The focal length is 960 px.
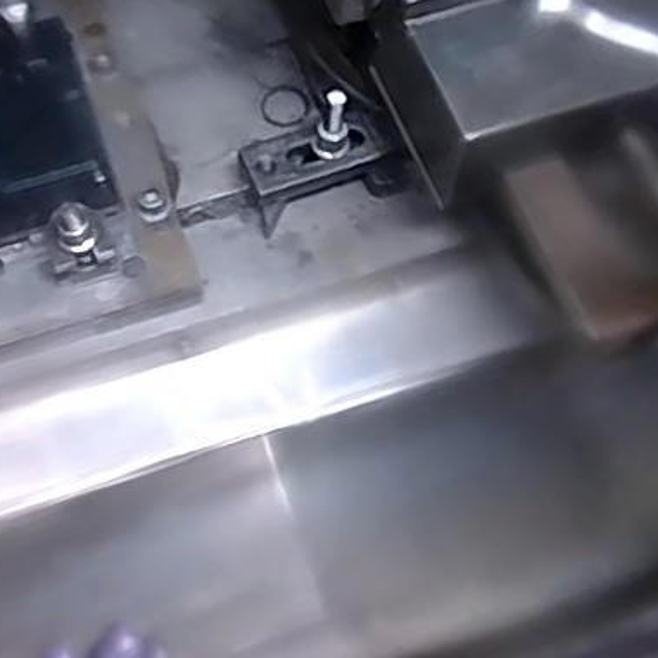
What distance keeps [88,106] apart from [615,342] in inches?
18.16

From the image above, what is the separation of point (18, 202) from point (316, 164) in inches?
9.77

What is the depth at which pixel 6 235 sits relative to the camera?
2.487 ft

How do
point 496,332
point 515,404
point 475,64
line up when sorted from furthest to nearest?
point 515,404, point 496,332, point 475,64

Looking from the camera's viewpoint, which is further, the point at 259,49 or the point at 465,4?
the point at 259,49

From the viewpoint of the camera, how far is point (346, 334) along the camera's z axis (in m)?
0.862

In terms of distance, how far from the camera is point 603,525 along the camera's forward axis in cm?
106.0

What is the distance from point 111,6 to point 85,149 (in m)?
0.206

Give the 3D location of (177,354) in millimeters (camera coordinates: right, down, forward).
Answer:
(-128, 22, 804)

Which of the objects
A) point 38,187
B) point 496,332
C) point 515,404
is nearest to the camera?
point 38,187

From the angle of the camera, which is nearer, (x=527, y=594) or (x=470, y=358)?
(x=470, y=358)

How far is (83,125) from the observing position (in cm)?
79.1

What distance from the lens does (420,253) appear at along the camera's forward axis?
32.11 inches

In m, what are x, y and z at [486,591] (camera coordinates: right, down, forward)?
(0.168, 0.283, 1.093)

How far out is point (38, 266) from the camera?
75.1 centimetres

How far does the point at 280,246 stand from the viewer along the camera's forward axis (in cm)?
80.0

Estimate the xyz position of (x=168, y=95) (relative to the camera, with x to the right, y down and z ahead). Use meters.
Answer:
(-0.144, -0.210, 0.848)

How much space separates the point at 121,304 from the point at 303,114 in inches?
9.72

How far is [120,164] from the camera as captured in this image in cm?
78.5

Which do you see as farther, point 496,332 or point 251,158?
point 496,332

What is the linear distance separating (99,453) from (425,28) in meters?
0.458

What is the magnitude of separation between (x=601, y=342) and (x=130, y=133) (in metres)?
0.419

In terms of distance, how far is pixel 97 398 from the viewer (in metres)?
0.845
